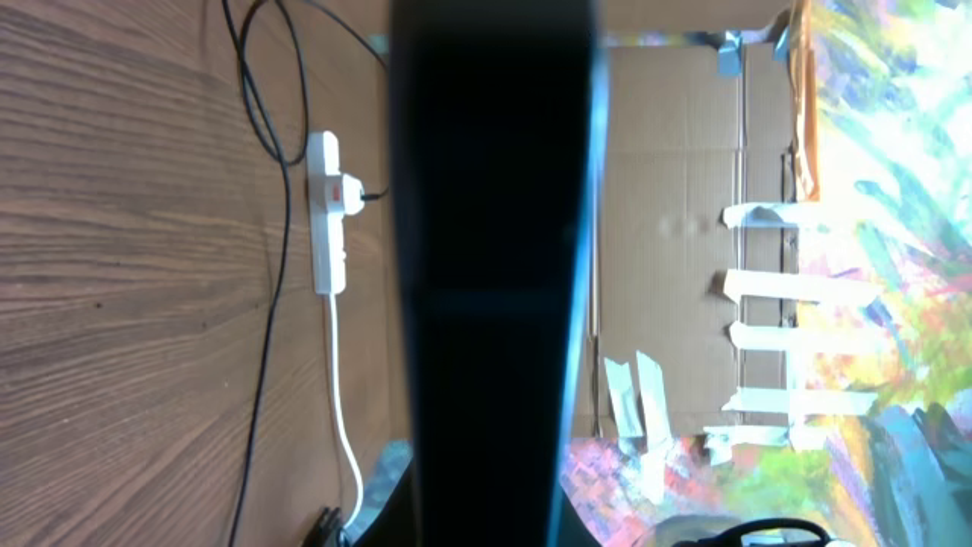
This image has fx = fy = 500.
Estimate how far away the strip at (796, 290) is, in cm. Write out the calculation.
True span ≈ 33.0 cm
Edge pixels: (723, 285), (875, 297)
Span in the image = √((875 - 723)² + (297 - 285)²) = 152 px
Distance from the camera = focal length · true span / span in the image = 500 · 33.0 / 152 = 108.6 cm
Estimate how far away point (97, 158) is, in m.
0.286
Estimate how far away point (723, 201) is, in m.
1.032
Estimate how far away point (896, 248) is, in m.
1.040
